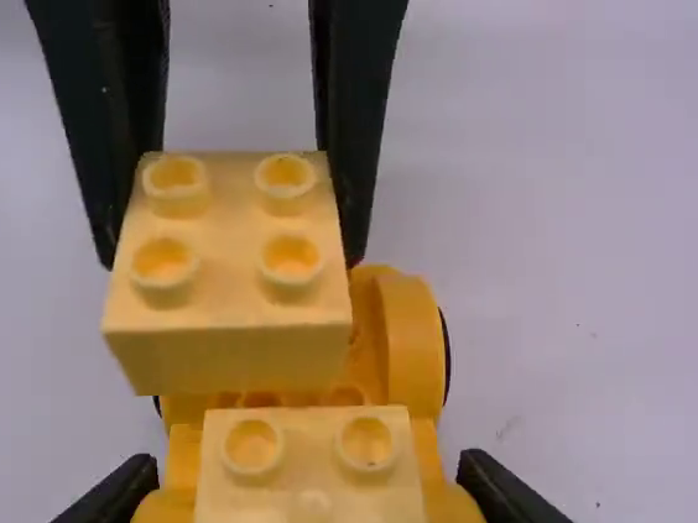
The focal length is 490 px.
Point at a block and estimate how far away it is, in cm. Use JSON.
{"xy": [229, 289], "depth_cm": 6.5}
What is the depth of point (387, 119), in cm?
20.3
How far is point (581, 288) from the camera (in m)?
0.148
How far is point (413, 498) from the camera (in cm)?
6.8
